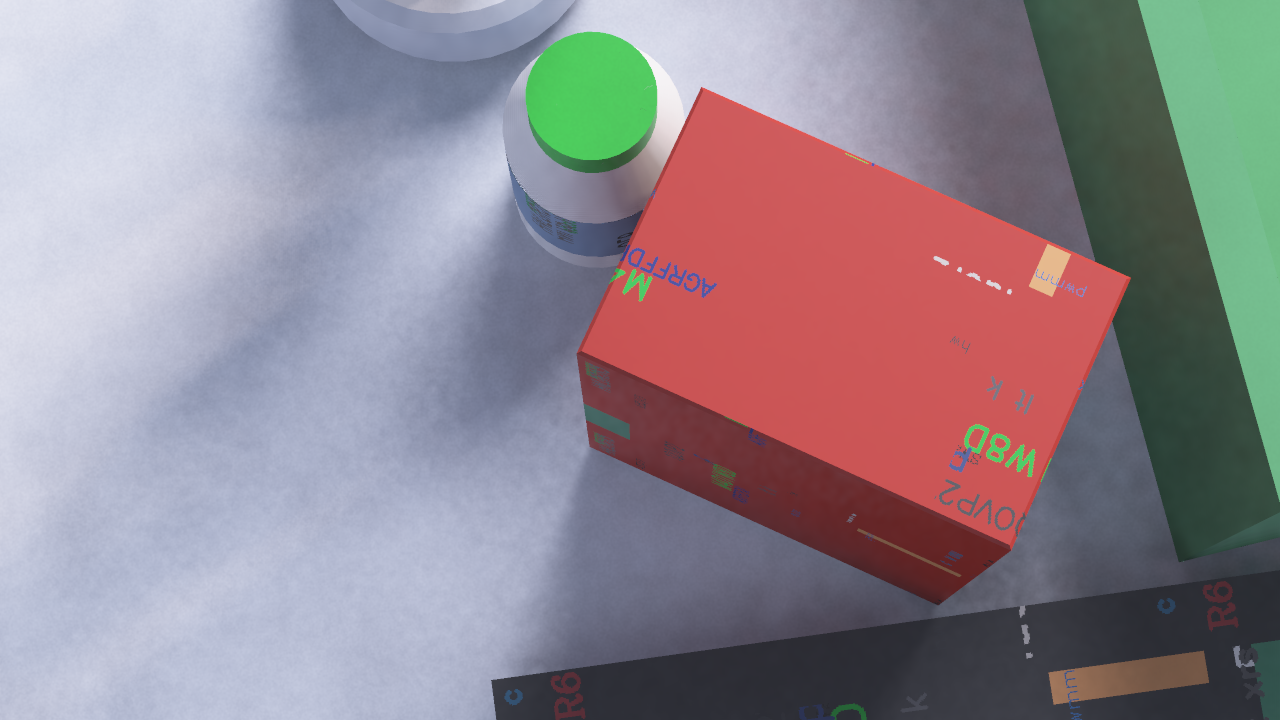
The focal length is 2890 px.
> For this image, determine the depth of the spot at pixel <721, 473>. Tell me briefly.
I'd estimate 26.4 inches.
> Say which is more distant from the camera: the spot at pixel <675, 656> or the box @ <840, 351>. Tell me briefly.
The spot at pixel <675, 656>, I'd say.
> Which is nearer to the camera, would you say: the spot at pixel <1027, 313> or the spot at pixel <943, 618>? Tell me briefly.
I'd say the spot at pixel <1027, 313>.
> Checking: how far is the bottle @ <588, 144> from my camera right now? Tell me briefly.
Roughly 25.7 inches.
